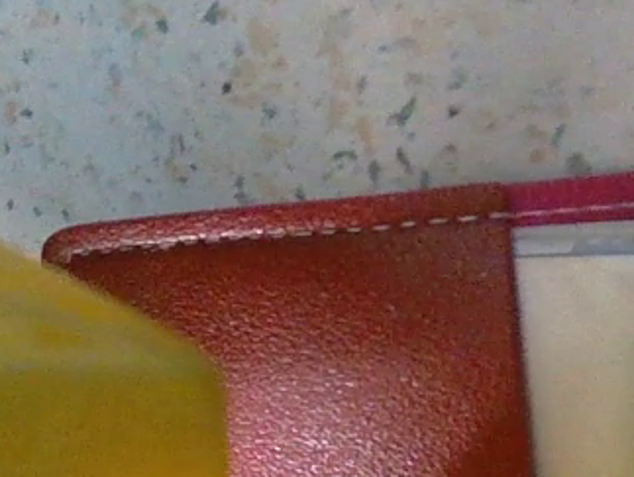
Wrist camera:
Ranking the spot at pixel column 205, row 230 and the cream strip @ column 587, row 419 by depth, the farther comes out as the spot at pixel column 205, row 230.
Of the spot at pixel column 0, row 48 and the spot at pixel column 189, row 79, the one nearer the lens is the spot at pixel column 189, row 79.
The range from the camera to the spot at pixel column 424, row 362 is 0.08 metres.
Going straight from the spot at pixel column 124, row 256 to the cream strip @ column 587, row 419 covers 0.06 metres.
Seen from the camera, the spot at pixel column 540, row 419 lies at a depth of 0.08 metres.
The camera's distance to the spot at pixel column 254, row 20 comes out to 0.09 metres.
Seen from the camera, the spot at pixel column 124, row 256 lies at a depth of 0.11 metres.
The distance separating the spot at pixel column 424, row 362 and the spot at pixel column 205, row 230 is roughly 0.03 metres.
